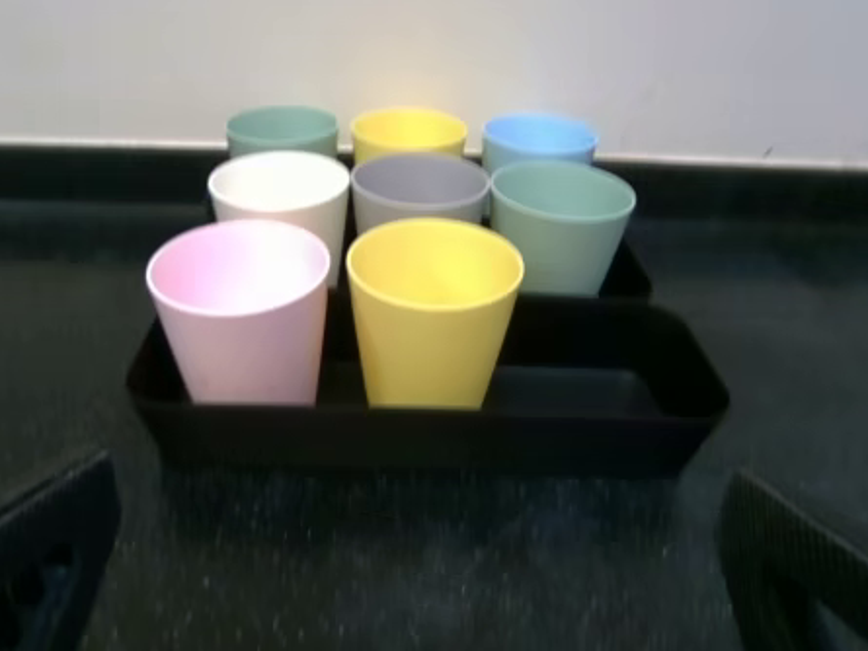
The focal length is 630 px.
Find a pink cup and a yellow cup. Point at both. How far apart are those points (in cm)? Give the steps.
Pink cup: at (238, 271), depth ≈ 28.8 cm
Yellow cup: at (434, 269), depth ≈ 29.7 cm
Gap in the image plane ≈ 8.9 cm
Depth gap = 29.7 − 28.8 = 0.9 cm
Distance = √(gap in the image plane² + depth gap²) = √(8.9² + 0.9²) = 8.9 cm
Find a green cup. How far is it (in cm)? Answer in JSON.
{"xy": [582, 195], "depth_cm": 37.2}
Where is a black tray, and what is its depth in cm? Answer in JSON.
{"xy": [607, 394], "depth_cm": 33.4}
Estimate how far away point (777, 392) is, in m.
0.341
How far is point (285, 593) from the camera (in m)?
0.238
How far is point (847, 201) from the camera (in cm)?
48.3
